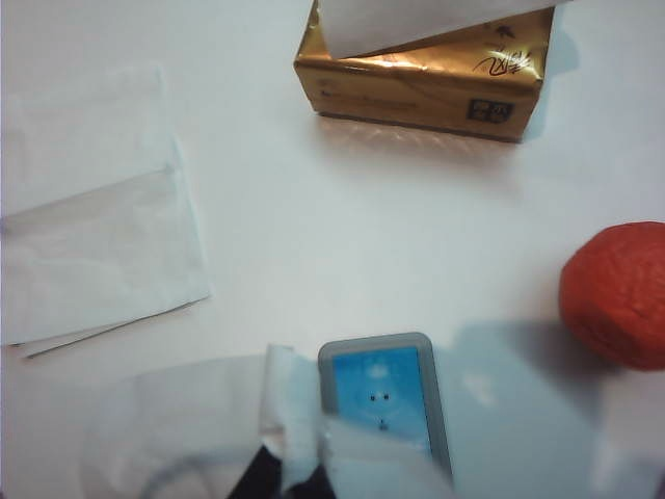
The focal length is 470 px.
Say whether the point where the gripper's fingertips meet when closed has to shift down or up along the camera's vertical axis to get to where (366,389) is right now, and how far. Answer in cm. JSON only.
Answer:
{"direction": "down", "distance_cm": 4.4}

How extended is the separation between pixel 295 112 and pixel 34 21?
242 millimetres

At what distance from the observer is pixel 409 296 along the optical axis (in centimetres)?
28.2

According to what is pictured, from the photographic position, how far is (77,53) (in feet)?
1.20

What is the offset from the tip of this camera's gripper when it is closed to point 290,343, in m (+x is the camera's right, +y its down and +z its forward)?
(-0.020, 0.021, 0.192)

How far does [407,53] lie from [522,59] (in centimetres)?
5.8

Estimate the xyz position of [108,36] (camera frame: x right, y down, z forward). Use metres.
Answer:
(-0.176, -0.162, 0.364)

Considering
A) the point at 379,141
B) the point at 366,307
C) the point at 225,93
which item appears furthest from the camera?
the point at 225,93

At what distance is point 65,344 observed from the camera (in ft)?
1.01

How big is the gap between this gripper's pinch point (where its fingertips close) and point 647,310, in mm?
175

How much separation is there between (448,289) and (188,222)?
0.17 metres

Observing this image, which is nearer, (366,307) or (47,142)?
(366,307)

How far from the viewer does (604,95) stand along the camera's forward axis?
29.2 centimetres

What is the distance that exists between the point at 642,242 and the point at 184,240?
0.26m

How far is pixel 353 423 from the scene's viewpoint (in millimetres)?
268

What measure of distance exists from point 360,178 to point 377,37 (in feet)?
0.29

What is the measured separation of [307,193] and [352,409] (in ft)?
0.45

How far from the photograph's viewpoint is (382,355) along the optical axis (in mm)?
274

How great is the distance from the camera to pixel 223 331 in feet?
0.97

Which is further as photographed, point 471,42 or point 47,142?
point 47,142

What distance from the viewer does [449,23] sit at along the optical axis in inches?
9.14

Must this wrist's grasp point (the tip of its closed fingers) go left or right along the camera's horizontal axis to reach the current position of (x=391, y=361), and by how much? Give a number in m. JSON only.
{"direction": "right", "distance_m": 0.039}

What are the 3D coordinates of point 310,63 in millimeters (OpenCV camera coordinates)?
(-16, -102, 264)

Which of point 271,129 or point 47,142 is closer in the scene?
point 271,129

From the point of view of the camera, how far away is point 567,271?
23.5cm

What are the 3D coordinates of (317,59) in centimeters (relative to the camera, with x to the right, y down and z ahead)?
(-1.2, -10.4, 26.2)

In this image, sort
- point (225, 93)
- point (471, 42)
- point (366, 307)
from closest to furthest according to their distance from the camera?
point (471, 42) < point (366, 307) < point (225, 93)
